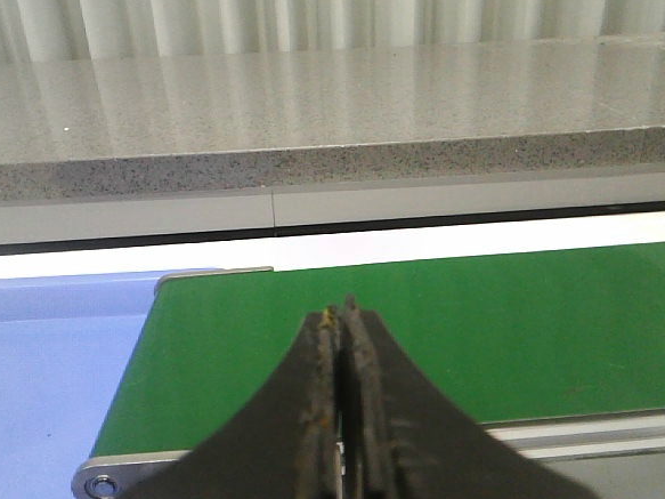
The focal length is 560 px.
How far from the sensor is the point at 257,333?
331 millimetres

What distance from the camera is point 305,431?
0.074 metres

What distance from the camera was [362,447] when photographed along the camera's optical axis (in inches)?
3.32

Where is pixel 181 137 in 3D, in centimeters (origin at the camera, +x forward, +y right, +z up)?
(58.7, -15.9, 11.8)

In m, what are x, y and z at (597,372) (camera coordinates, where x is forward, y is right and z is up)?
(0.288, 0.134, -0.062)

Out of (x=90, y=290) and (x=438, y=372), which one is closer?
(x=438, y=372)

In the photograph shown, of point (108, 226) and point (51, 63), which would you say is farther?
point (51, 63)

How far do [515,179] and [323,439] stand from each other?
55.2cm

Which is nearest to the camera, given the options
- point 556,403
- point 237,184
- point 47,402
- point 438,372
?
point 556,403

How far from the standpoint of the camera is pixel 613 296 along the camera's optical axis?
0.343 m

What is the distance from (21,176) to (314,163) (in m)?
0.281

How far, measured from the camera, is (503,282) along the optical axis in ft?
1.186

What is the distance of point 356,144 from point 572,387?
12.97 inches

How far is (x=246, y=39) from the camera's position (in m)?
1.042

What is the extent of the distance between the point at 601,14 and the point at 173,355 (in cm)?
107.0

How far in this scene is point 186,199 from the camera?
569 mm

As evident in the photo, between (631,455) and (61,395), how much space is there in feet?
1.133

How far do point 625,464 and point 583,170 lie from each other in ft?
1.227

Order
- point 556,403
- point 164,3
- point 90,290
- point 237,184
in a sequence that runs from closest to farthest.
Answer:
point 556,403
point 90,290
point 237,184
point 164,3

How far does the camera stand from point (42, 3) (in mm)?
1012

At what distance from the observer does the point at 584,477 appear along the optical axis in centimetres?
29.0

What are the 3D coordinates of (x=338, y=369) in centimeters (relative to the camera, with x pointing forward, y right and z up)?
(10.9, 0.1, -2.3)

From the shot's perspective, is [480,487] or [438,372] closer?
[480,487]
